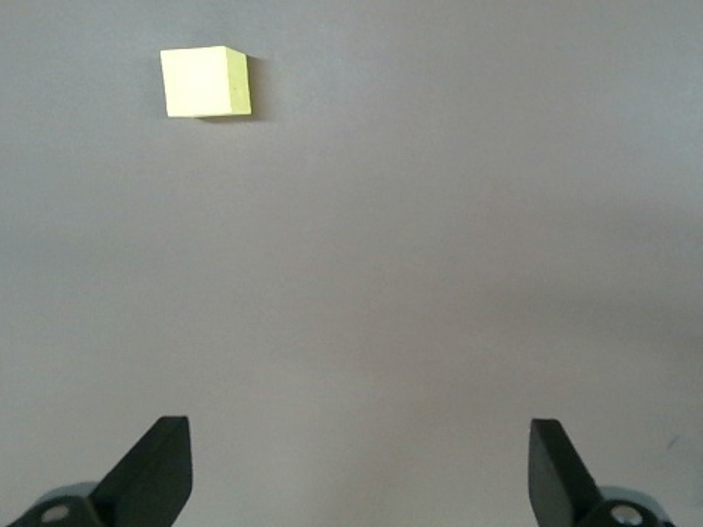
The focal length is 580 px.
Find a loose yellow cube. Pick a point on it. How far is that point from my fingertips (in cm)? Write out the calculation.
Where the fingertips would meet: pixel (359, 452), depth: about 16.4 cm
Loose yellow cube: pixel (204, 82), depth: about 52.5 cm
Ahead = object depth - fingertip depth = 52.5 - 16.4 = 36.1 cm
Right of the fingertips: about -16.5 cm
Down from the fingertips: about -20.2 cm
Distance = sqrt(ahead^2 + right^2 + down^2) = sqrt(36.1^2 + (-16.5)^2 + (-20.2)^2) = 44.5 cm
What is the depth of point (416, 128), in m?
0.581
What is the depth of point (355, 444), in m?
0.649
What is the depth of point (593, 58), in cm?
55.7
